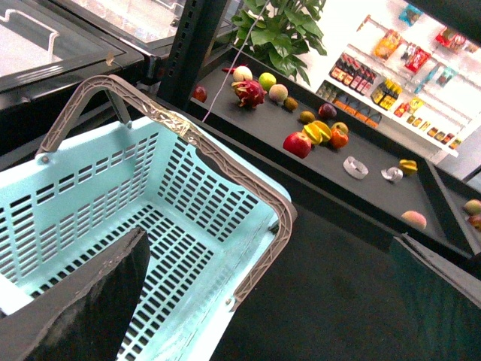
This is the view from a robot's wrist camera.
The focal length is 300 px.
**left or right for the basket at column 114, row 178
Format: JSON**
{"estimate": "left"}

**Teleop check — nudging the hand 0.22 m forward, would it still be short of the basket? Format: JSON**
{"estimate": true}

